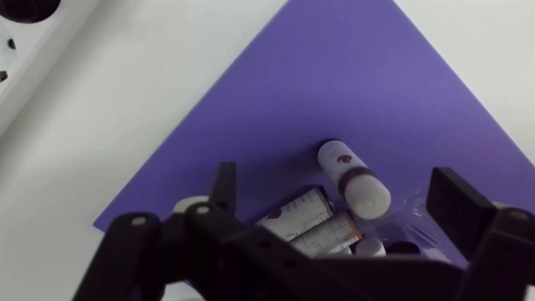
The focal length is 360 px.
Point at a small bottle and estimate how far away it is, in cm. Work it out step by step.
Pixel: (364, 192)
Edges: (339, 192), (367, 167)
Size in pixels = √((367 − 339)² + (192 − 167)²) = 38 px
Physical size ≈ 2.2 cm
Distance = focal length × physical size / size in pixels = 360 × 2.2 / 38 = 20.8 cm
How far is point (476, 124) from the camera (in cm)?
27.4
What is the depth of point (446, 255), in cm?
31.1
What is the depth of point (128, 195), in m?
0.26
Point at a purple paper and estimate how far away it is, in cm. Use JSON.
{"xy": [340, 75], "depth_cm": 24.9}
